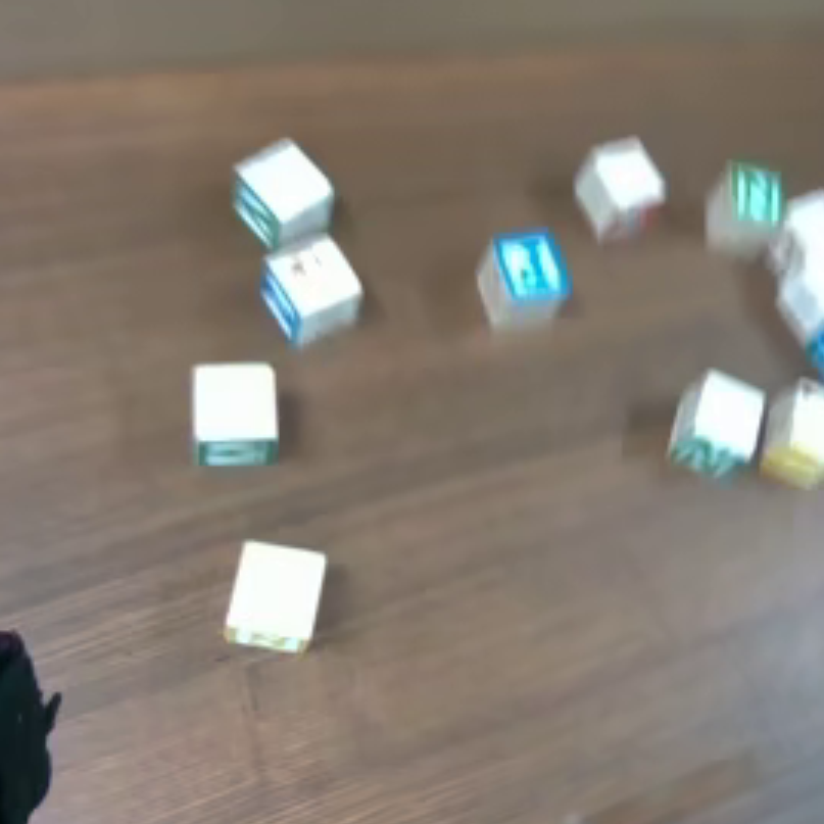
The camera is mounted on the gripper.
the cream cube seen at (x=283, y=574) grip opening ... 3.0 centimeters
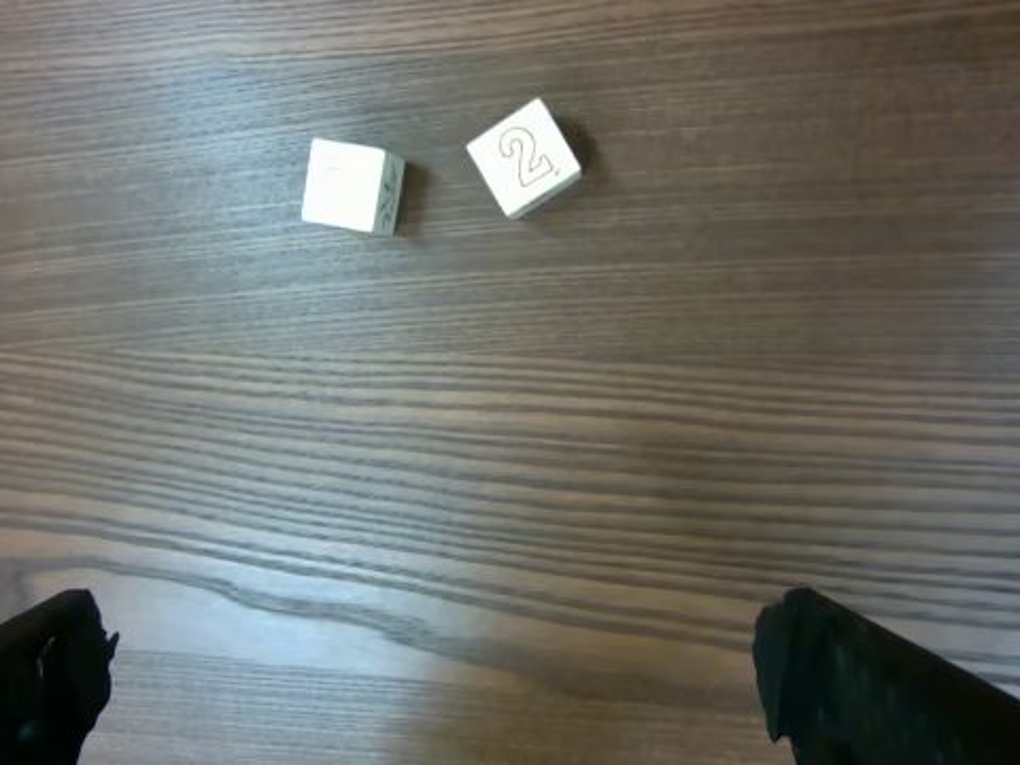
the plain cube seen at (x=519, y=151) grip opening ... 2.9 centimeters
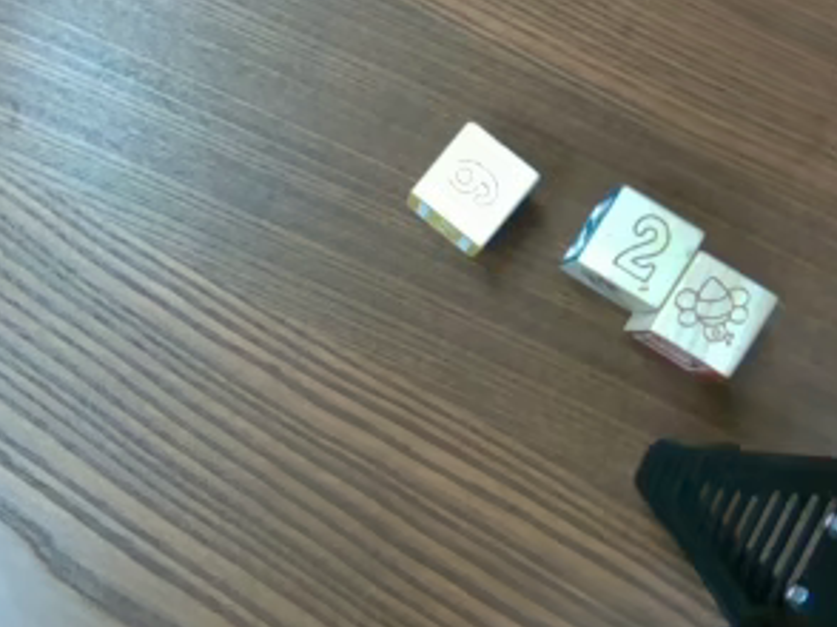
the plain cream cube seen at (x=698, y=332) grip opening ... 2.8 centimeters
